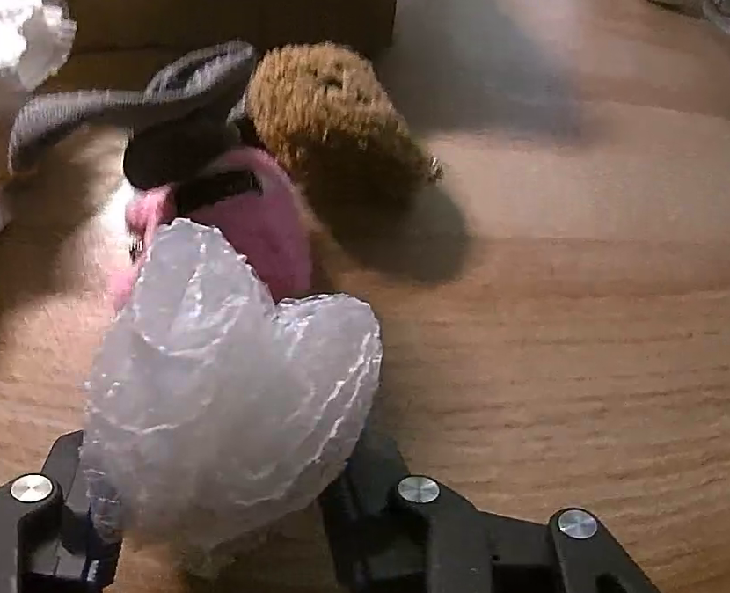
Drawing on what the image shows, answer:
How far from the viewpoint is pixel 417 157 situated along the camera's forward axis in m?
0.18

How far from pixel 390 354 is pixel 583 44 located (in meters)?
0.25

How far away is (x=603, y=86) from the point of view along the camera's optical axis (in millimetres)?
259

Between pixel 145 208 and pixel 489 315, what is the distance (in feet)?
0.36

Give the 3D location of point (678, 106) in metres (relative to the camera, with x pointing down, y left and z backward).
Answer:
(-0.097, -0.186, -0.259)

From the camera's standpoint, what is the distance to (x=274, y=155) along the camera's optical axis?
0.17 m

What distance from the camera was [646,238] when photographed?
19.5 cm

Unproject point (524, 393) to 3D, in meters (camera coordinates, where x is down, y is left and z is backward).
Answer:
(0.028, -0.048, -0.153)

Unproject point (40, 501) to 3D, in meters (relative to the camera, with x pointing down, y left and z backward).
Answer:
(0.032, 0.046, -0.066)

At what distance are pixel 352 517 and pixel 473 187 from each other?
0.15 meters

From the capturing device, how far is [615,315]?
0.17 metres

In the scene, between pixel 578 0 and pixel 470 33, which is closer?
pixel 470 33

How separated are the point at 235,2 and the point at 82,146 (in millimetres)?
100

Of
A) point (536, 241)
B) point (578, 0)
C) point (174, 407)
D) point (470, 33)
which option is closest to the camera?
point (174, 407)

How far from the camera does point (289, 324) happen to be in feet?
0.24

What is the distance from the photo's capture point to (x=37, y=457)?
4.81 inches

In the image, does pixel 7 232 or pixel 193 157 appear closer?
pixel 193 157

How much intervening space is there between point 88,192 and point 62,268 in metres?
0.04

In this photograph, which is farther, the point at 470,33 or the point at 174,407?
the point at 470,33

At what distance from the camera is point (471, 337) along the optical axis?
16.2 cm

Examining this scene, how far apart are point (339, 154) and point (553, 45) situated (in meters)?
0.19

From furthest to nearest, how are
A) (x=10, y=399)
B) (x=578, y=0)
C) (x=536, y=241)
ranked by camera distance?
(x=578, y=0) > (x=536, y=241) > (x=10, y=399)

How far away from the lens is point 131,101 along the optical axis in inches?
4.24
